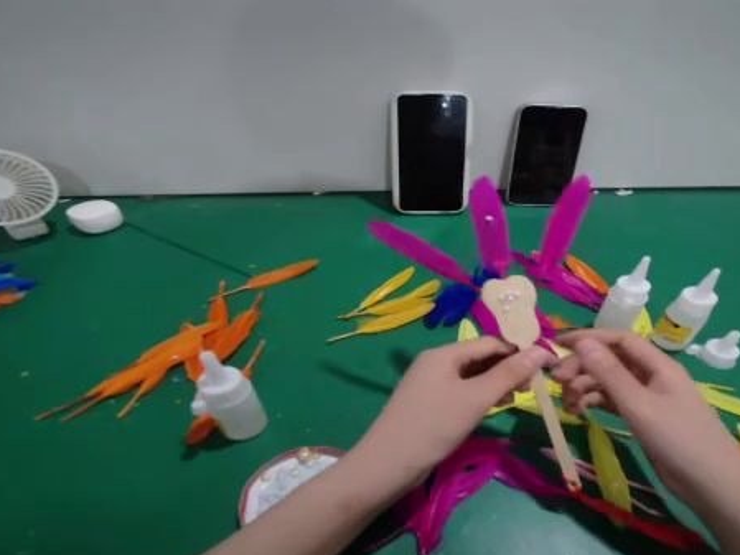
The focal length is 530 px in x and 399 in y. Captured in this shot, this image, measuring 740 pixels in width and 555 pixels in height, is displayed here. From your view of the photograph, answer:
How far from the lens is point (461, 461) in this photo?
1.067 ft

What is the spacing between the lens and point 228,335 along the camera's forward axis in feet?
1.460

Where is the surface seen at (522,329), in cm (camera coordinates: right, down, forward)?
(8.5, 3.8, 28.4)

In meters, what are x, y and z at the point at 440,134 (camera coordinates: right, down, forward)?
(0.076, -0.198, 0.545)

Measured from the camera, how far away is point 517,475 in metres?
0.317

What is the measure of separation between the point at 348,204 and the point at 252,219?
0.110 m

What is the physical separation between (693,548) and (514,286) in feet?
0.697

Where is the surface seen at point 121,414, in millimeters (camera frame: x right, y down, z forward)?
(-166, 123, 388)

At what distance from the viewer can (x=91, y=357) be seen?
17.32 inches

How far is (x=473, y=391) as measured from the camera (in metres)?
0.261

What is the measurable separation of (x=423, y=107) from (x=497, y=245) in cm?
31.4

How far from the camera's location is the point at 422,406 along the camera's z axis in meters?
0.254

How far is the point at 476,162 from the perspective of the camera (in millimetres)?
560

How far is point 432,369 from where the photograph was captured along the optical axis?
27.3 cm

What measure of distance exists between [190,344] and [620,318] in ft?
1.076

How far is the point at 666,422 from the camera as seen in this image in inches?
9.63

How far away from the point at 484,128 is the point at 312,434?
1.394 feet

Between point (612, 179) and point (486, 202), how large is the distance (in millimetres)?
419
